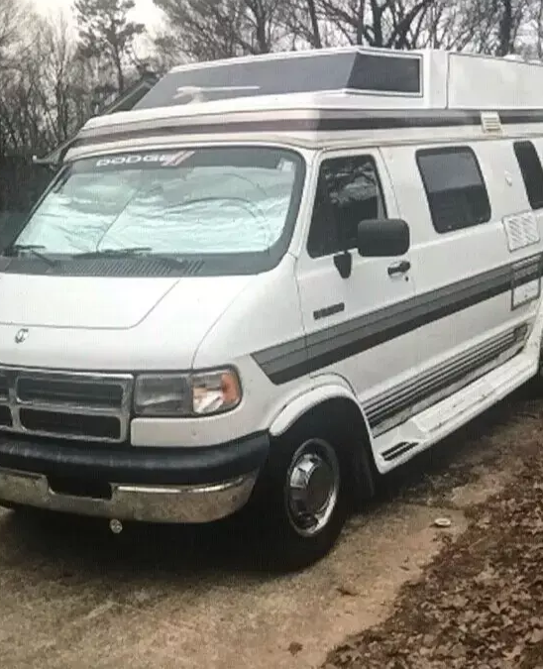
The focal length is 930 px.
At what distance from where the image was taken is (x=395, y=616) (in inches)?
127

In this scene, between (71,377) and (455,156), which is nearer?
(71,377)

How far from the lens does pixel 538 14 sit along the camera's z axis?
528 cm

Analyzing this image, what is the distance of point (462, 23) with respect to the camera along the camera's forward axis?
5326mm

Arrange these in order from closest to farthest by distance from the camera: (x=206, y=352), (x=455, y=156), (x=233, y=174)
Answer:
(x=206, y=352), (x=233, y=174), (x=455, y=156)

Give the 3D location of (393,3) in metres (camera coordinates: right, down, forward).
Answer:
(0.70, -1.88, 5.24)

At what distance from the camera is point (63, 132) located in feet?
18.0

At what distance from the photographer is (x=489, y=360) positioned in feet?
16.5

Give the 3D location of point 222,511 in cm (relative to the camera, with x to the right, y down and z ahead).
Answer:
(-17, 62, 329)

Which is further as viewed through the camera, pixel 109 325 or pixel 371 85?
pixel 371 85

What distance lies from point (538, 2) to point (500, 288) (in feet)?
5.33

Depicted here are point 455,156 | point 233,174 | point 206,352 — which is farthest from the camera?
point 455,156

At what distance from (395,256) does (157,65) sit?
231 centimetres

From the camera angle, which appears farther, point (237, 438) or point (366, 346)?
point (366, 346)

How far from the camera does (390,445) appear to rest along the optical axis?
161 inches

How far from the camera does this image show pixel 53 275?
3.74 meters

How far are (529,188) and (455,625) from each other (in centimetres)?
310

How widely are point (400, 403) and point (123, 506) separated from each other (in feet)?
4.75

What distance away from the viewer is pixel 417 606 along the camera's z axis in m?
3.29

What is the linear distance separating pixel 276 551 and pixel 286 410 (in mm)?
543

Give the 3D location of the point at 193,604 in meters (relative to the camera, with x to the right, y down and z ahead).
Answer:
(-0.28, 0.98, 3.41)

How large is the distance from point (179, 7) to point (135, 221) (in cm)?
197

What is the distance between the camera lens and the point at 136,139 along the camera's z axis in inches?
165
